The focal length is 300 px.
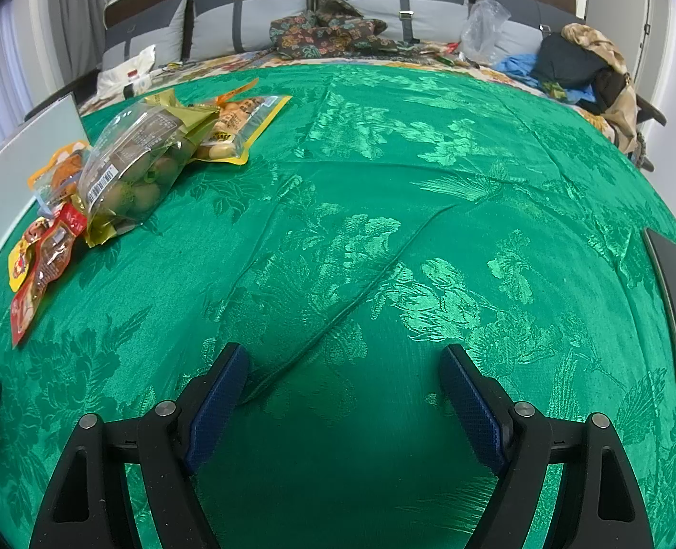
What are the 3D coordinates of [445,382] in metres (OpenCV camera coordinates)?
(0.042, 0.042, 0.105)

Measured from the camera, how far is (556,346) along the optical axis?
0.116 meters

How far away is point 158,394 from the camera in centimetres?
10.7

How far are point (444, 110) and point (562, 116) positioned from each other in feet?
0.922

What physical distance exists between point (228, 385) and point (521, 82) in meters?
1.168

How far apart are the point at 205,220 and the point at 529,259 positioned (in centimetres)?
20.3

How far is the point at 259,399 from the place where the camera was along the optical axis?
110 mm

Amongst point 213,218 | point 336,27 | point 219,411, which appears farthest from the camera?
point 336,27

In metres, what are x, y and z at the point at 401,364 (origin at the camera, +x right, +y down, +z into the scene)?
(0.027, 0.038, 0.118)

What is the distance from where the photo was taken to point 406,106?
0.283 m

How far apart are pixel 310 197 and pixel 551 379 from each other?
0.566 feet

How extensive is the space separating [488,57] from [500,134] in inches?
37.88

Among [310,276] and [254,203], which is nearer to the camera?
[310,276]

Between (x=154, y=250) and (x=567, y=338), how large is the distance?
245 mm

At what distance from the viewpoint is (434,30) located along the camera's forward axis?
793 mm

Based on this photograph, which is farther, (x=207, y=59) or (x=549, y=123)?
(x=207, y=59)

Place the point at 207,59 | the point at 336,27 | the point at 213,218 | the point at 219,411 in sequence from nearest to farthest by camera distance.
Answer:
the point at 219,411
the point at 213,218
the point at 336,27
the point at 207,59

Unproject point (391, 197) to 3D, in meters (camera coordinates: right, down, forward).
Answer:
(0.034, -0.049, 0.181)

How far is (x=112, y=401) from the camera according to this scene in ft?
0.335

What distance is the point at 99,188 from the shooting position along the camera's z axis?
13.3 cm

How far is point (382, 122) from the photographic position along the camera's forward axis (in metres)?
0.254

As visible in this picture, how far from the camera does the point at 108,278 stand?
147 mm

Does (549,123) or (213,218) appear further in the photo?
(549,123)
